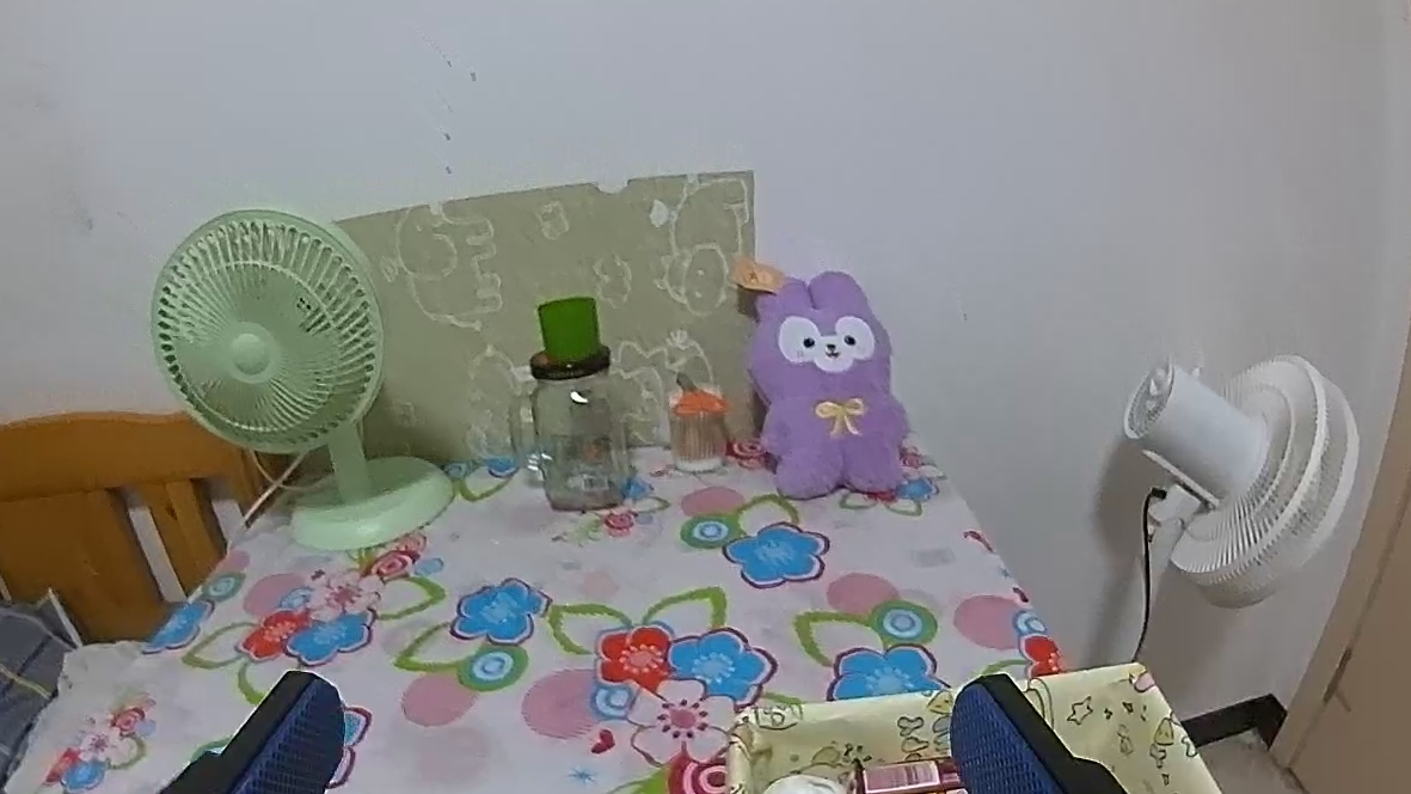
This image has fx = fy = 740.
If the image were spun half a turn in its own plane, would the green desk fan lie to the left or right of the purple plush bunny?
A) left B) right
B
Does the right side of the frame lie nearer to the green desk fan than the left side does?
A) yes B) no
B
